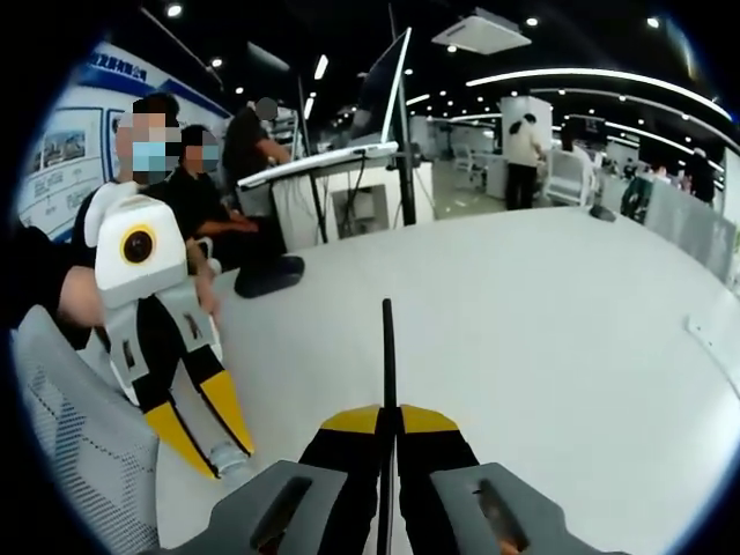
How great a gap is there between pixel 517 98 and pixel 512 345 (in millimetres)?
6023

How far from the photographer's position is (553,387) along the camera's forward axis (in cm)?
13.5

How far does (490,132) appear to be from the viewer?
12.748 feet

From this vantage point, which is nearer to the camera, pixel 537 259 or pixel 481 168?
pixel 537 259

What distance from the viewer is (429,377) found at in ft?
0.54

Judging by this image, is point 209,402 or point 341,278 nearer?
point 209,402

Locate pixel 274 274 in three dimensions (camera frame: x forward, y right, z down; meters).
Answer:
(0.284, -0.130, -0.016)

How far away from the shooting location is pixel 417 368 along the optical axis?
17.3 centimetres

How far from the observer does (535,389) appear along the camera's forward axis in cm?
13.8

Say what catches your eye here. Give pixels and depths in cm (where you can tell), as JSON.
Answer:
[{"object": "cable", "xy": [387, 335]}, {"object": "table", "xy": [312, 335], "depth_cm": 21.3}]

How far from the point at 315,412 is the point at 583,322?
0.26m

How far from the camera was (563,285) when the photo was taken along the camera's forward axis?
0.780ft

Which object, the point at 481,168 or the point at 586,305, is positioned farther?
the point at 481,168

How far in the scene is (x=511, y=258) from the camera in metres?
0.30

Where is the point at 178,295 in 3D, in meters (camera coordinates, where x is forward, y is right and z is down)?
(0.134, -0.147, 0.006)

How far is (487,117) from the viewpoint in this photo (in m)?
3.92

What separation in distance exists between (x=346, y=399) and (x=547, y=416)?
0.458 feet

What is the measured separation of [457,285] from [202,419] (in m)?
0.28
